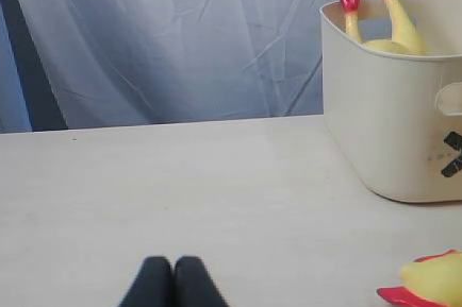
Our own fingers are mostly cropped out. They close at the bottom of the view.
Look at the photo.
Is the rubber chicken seen at x=450, y=283 right of the gripper or left of it? Right
The rubber chicken seen at x=450, y=283: still ahead of the fingertips after they advance 0.3 metres in the direction they face? No
